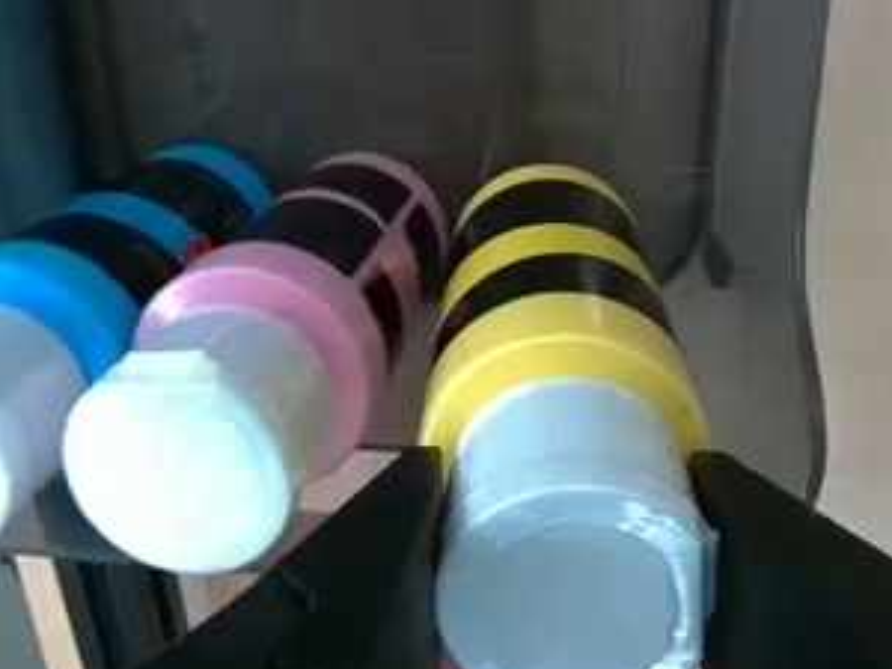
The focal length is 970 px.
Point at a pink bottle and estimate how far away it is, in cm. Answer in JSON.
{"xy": [224, 414], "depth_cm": 9.9}
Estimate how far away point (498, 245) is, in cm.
13.1
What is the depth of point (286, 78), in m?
0.189
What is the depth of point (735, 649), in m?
0.087
